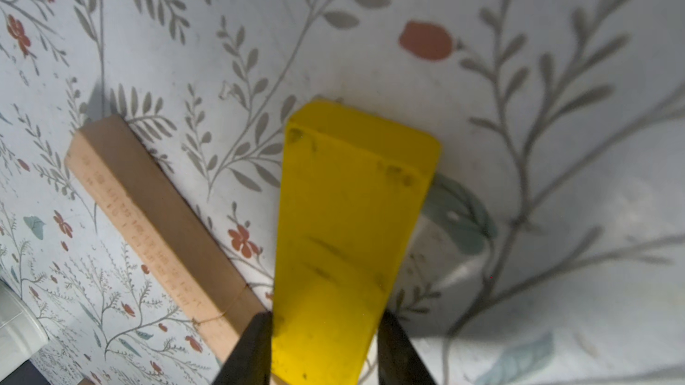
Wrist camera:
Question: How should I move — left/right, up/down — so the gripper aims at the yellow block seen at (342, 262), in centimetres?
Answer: In the plane at right angles to the fingers, the tool must move to align with the yellow block seen at (342, 262) by 0.3 cm to the right and 3.4 cm up.

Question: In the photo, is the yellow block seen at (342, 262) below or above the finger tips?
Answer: The yellow block seen at (342, 262) appears above the finger tips in the photo.

